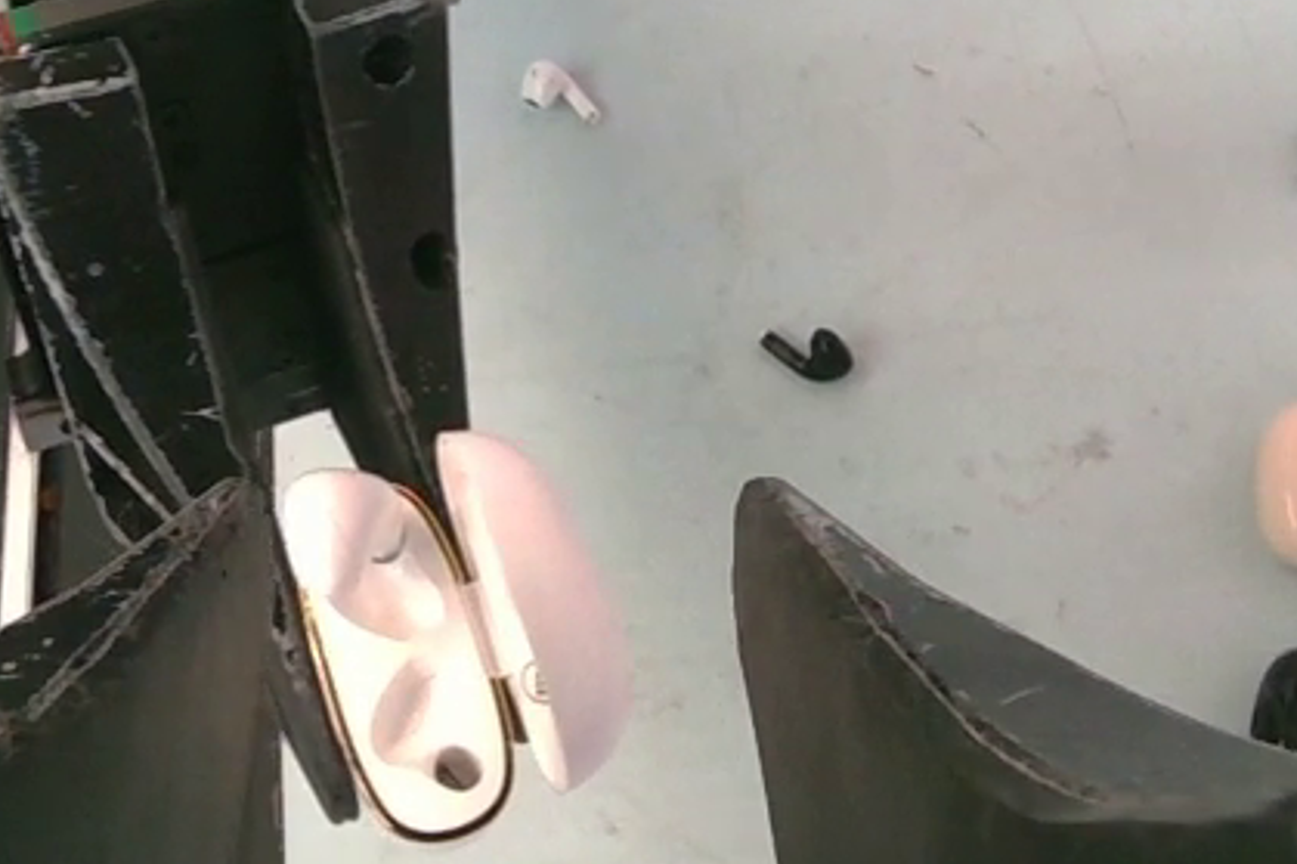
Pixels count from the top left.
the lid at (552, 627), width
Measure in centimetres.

1.7

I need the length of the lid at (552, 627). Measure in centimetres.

4.9

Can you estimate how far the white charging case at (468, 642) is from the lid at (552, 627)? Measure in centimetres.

1.8

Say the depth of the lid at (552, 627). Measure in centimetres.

17.6

